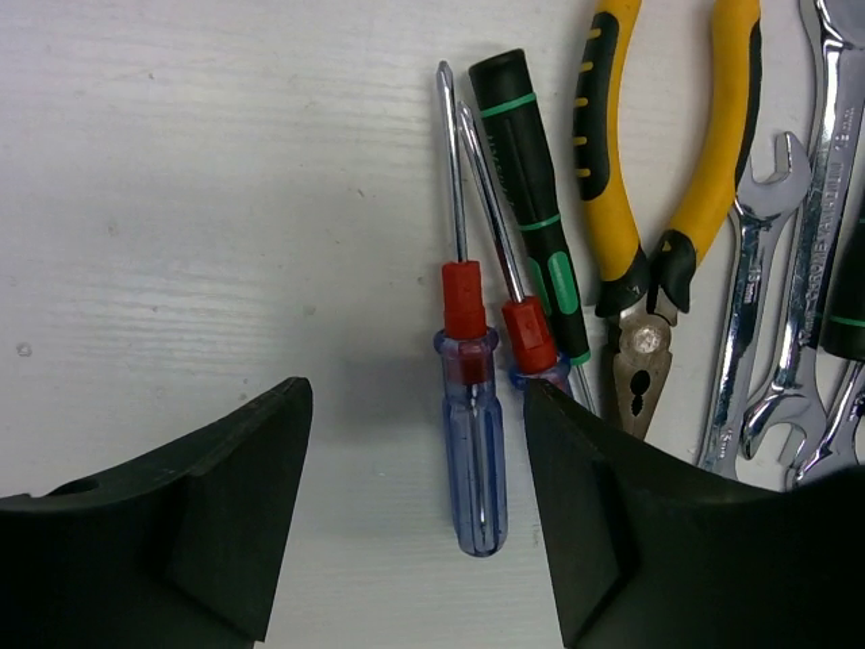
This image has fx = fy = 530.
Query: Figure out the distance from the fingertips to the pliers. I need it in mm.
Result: The fingertips are 80 millimetres from the pliers.
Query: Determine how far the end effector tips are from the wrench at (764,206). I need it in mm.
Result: About 133 millimetres straight-line.
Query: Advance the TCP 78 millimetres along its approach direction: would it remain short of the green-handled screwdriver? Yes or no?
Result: No
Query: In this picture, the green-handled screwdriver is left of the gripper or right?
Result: Going by the photo, right.
